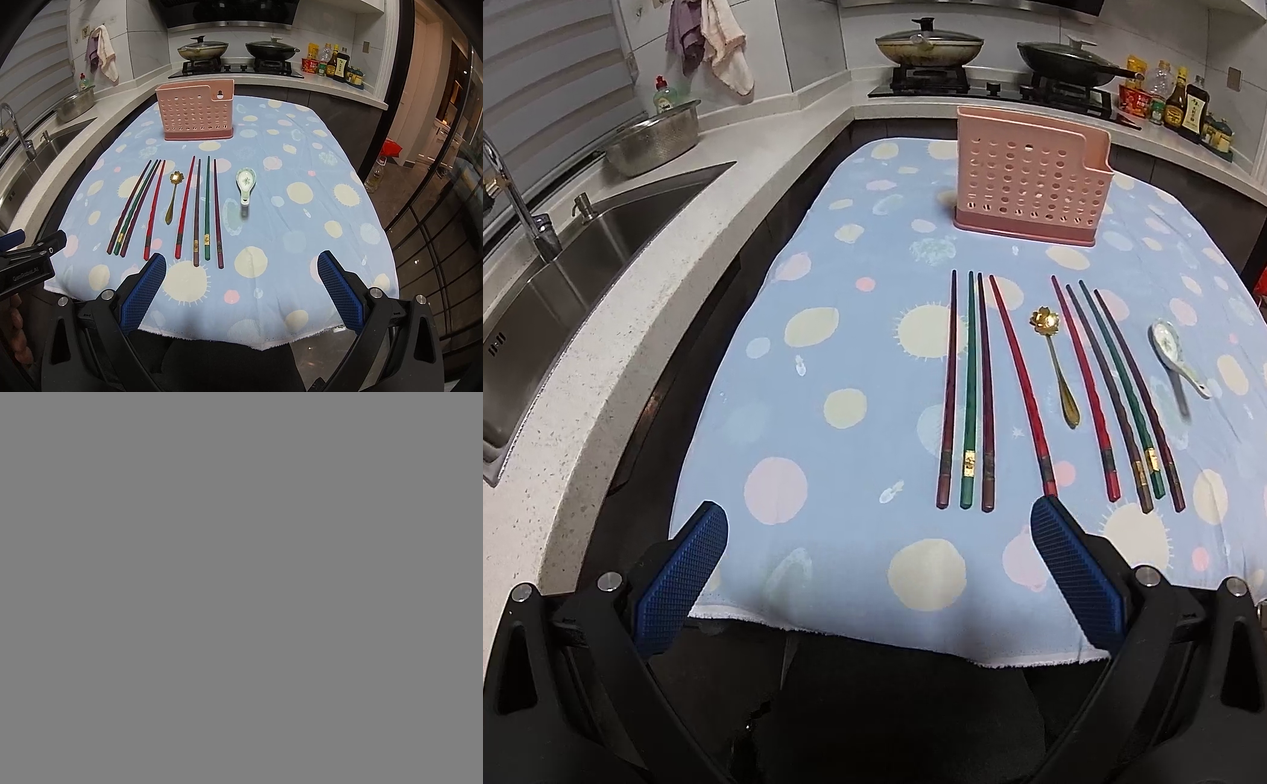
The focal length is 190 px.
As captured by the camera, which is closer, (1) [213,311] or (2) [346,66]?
(1) [213,311]

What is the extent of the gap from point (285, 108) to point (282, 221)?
497 millimetres

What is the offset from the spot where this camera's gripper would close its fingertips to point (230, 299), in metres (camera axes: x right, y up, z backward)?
(-0.016, -0.086, -0.083)

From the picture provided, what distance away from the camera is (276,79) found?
0.757 m

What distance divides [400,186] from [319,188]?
193.3cm

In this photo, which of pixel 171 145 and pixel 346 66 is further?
pixel 346 66

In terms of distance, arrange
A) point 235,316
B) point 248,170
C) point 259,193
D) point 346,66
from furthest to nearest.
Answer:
1. point 346,66
2. point 248,170
3. point 259,193
4. point 235,316

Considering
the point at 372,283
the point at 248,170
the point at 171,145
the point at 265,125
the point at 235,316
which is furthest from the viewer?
the point at 265,125

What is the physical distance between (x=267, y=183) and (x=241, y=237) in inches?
4.92

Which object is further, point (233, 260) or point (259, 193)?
point (259, 193)

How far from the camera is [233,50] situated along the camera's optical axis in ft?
3.452

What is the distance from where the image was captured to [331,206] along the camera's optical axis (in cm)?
32.1

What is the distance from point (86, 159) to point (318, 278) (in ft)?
2.080

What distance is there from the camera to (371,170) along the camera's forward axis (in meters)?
1.245

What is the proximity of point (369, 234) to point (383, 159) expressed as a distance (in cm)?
131.9

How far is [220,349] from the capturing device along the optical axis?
177 millimetres

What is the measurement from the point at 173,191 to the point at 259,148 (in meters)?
0.222

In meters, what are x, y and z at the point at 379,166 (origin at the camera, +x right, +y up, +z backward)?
(1.113, 0.292, -1.204)

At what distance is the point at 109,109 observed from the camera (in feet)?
1.801

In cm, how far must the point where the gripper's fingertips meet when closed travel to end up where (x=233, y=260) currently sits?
13.0

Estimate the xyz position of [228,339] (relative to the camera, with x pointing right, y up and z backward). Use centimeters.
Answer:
(-1.7, -16.6, -18.1)

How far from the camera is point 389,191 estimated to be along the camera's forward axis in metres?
1.423

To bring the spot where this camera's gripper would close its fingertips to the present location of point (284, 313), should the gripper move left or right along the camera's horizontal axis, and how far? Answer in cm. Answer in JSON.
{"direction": "right", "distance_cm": 5.2}

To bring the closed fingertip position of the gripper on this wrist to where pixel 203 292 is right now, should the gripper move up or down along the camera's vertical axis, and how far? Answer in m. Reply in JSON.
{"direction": "down", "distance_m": 0.078}

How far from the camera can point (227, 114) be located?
412mm

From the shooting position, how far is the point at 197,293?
0.707ft

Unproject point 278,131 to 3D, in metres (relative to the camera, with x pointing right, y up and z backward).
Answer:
(0.099, 0.196, -0.489)
